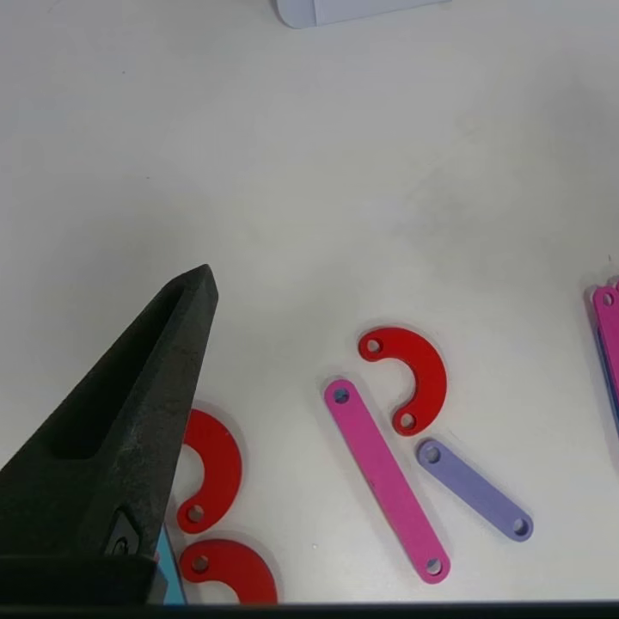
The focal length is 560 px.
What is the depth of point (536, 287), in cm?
38.1
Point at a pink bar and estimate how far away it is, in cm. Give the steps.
Position in the image: (395, 497)
Edges: (332, 381), (440, 581)
Apparent span = √((440 − 332)² + (581 − 381)²) = 227 px
True span ≈ 13.2 cm
Distance from the camera = focal length × true span ÷ apparent span = 560 × 13.2 ÷ 227 = 32.6 cm
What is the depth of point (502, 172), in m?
0.397
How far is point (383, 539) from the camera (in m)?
0.328
